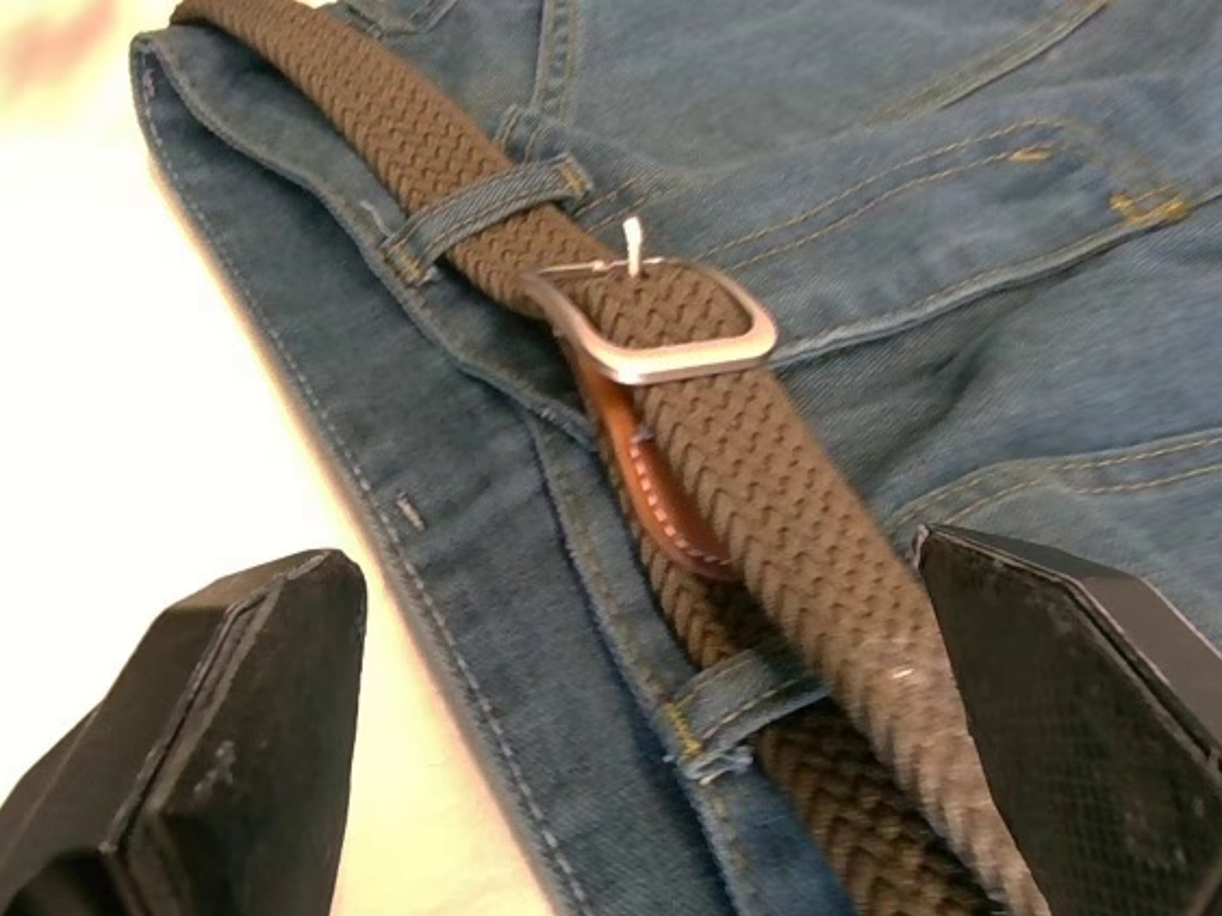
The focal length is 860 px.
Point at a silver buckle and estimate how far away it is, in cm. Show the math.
Position in the image: (634, 367)
Edges: (558, 330), (760, 306)
Size in pixels = √((760 − 558)² + (330 − 306)²) = 203 px
True size ≈ 3.7 cm
Depth = focal length × true size / size in pixels = 860 × 3.7 / 203 = 15.7 cm
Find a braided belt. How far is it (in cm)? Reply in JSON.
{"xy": [732, 493], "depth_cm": 13.8}
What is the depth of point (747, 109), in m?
0.237
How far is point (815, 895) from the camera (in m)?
0.122
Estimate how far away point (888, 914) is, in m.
0.111
